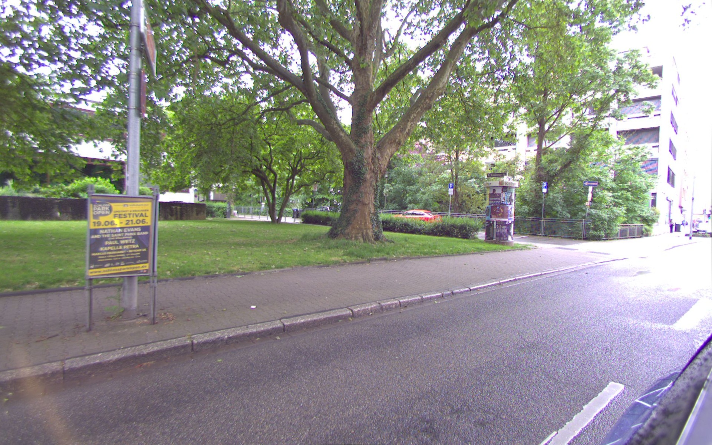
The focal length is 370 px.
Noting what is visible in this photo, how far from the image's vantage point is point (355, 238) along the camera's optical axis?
39.3ft

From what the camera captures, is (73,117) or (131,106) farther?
(73,117)

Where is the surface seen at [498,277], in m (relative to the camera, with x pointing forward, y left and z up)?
(8.81, -3.54, -1.36)

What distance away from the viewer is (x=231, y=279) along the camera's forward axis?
7098 mm

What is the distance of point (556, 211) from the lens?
89.2ft

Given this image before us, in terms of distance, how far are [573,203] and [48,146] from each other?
109 feet

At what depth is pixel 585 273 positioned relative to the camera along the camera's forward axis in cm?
1016

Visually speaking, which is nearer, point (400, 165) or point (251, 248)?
point (251, 248)

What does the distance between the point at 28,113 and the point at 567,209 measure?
90.3ft

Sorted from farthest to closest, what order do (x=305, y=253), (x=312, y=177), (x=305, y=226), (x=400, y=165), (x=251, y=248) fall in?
1. (x=400, y=165)
2. (x=312, y=177)
3. (x=305, y=226)
4. (x=251, y=248)
5. (x=305, y=253)

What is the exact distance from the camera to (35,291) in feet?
18.2

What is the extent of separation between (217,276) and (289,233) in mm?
8584

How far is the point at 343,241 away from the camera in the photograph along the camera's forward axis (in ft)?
37.5

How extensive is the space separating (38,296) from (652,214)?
4109cm

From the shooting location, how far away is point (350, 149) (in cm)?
1178

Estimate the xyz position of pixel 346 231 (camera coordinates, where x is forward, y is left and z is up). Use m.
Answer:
(12.14, 0.16, -0.44)

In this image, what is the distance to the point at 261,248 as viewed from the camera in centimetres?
1044

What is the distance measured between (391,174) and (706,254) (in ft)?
75.7

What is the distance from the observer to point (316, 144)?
85.0 ft

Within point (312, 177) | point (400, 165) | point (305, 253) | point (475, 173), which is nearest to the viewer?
point (305, 253)

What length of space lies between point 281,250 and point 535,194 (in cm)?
2112

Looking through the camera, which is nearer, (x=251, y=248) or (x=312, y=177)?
(x=251, y=248)

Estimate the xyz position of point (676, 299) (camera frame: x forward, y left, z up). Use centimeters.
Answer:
(696, -615, -149)
